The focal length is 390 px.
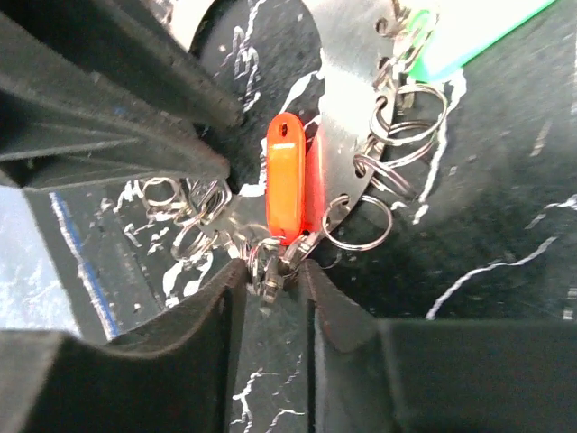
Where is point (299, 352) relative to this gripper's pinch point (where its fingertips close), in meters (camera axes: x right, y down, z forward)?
(0.012, 0.038, 0.016)

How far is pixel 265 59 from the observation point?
159mm

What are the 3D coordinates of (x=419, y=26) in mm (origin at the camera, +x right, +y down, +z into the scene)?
(40, -57, 118)

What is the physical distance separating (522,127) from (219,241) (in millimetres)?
135

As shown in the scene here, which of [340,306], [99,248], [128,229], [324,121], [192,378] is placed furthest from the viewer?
[99,248]

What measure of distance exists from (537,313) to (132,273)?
0.227 m

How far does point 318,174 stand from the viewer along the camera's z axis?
14.5 cm

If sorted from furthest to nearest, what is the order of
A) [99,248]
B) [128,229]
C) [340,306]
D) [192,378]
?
[99,248] > [128,229] > [340,306] > [192,378]

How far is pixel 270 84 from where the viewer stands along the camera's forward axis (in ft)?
0.522

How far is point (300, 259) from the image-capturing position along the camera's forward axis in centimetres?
15.0

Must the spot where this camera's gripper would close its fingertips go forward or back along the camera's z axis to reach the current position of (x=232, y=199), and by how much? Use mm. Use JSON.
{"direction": "forward", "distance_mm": 32}

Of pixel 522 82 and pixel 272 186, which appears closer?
pixel 522 82

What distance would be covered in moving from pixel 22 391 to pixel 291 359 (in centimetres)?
14.8

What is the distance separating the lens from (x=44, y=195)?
338 millimetres

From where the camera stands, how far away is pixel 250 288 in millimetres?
178

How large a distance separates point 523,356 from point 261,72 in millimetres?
151

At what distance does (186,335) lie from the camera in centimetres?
7.5

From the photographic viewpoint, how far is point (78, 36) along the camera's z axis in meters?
0.138

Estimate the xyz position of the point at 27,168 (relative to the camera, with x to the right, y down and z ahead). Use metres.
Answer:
(-0.100, -0.019, 0.150)

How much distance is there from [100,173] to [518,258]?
0.149 metres

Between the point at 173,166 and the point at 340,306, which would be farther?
the point at 173,166

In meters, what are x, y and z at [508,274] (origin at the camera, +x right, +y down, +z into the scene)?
(0.063, 0.016, 0.110)

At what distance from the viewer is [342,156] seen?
14.0 cm

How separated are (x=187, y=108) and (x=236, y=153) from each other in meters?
0.028

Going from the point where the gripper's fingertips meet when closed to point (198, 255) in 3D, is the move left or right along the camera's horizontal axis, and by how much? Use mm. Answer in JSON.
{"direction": "left", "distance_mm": 40}

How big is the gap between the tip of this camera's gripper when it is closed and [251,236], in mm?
30

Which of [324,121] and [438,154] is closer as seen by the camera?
[438,154]
